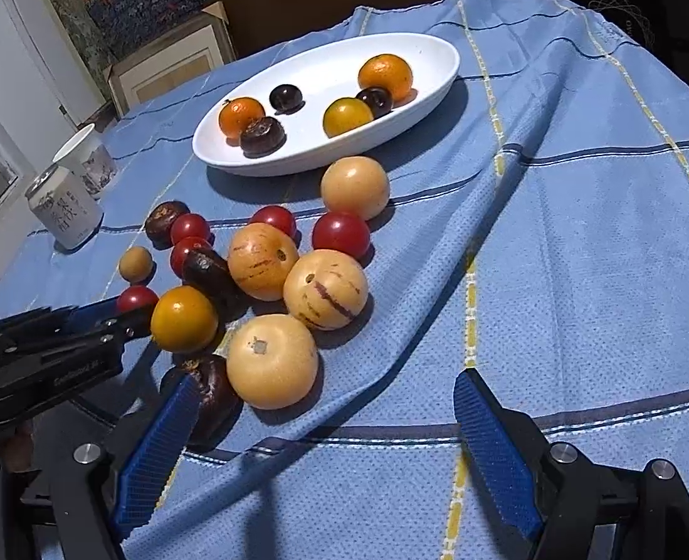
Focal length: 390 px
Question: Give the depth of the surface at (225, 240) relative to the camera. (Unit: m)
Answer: Its depth is about 0.271m.

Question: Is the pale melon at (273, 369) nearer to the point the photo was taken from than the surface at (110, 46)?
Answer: yes

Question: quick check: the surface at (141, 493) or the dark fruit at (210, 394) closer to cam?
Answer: That's the surface at (141, 493).

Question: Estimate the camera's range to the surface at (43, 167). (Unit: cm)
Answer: It's 114.5cm away.

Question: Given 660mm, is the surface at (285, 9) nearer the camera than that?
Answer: no

